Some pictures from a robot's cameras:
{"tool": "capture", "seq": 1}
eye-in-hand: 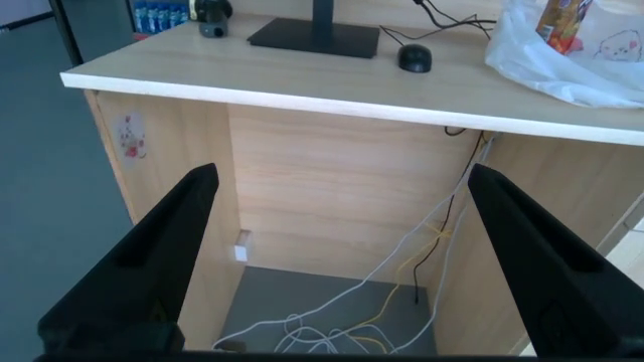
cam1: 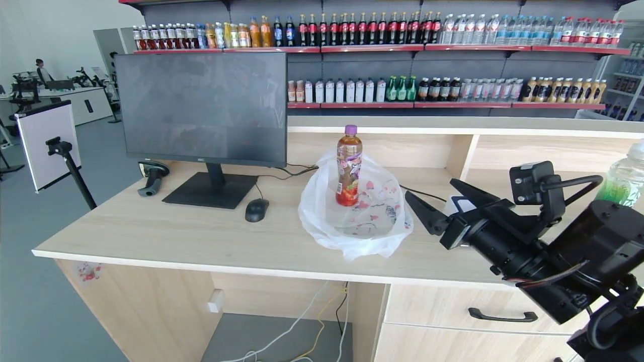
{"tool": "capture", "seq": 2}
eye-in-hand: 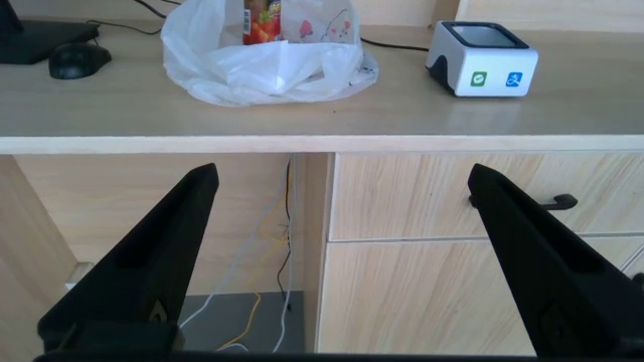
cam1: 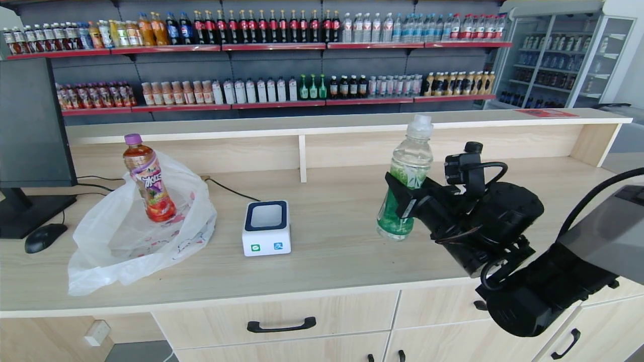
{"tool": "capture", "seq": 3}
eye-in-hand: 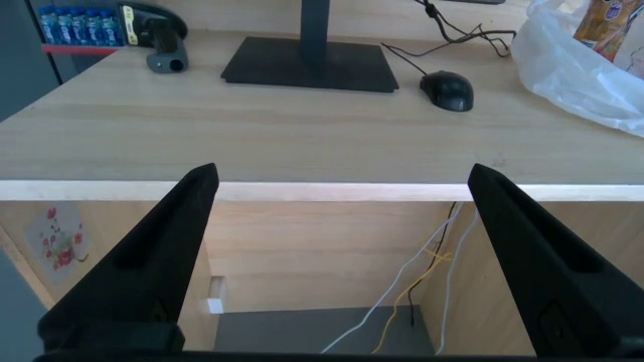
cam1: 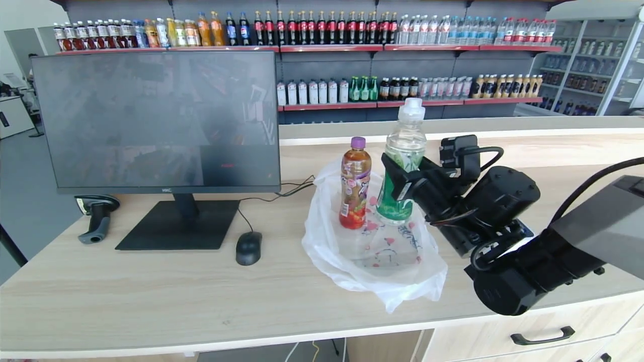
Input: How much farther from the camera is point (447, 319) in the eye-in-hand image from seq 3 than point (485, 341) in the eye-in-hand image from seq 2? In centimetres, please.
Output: 42.8 centimeters
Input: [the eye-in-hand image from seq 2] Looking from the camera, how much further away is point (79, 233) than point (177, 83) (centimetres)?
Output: around 61.9 centimeters
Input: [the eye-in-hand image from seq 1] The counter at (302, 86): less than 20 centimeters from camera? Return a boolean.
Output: false
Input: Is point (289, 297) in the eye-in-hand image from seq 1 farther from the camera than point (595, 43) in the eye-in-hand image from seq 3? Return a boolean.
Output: true
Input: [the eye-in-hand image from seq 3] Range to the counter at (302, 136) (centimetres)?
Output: around 31.7 centimeters
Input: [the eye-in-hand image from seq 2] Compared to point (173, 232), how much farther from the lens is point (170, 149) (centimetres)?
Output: around 21.2 centimeters
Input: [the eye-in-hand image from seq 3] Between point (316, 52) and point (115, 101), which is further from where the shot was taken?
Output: point (316, 52)
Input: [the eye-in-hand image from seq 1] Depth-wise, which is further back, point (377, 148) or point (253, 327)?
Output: point (253, 327)
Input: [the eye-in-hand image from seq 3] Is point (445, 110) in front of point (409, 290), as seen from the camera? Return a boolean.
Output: true
